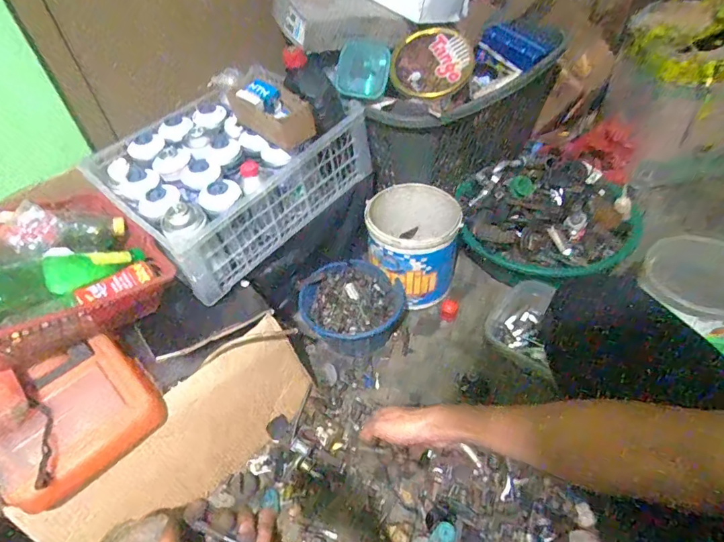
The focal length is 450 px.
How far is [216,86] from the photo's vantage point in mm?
839

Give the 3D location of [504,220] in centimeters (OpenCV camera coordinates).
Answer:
(27.7, -9.8, 86.6)

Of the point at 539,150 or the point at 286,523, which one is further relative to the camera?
the point at 539,150

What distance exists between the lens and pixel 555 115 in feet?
4.08

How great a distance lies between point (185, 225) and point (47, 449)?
0.33 meters

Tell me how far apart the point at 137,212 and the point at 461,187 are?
618mm

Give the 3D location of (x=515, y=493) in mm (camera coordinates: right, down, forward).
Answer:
(226, 328, 657)

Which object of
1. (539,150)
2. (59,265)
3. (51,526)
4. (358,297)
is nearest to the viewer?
(51,526)

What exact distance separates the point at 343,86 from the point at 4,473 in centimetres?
74.8

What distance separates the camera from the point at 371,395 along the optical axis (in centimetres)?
80.2

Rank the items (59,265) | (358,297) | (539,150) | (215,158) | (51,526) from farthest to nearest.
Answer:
(539,150)
(358,297)
(215,158)
(59,265)
(51,526)

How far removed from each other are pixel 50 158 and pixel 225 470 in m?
0.59

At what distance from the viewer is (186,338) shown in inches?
30.89

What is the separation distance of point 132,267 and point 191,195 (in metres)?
0.14

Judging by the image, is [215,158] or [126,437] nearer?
[126,437]

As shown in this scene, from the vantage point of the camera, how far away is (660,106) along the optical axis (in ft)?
4.03

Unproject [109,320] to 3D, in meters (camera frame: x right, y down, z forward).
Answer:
(-0.353, 0.069, 0.625)

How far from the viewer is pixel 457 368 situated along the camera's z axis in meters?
0.85

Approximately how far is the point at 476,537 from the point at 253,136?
2.296ft

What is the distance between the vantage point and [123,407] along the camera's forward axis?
24.18 inches

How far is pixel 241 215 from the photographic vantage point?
710 millimetres

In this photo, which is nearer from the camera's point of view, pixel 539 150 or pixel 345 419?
pixel 345 419

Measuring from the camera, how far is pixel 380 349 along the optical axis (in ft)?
2.80
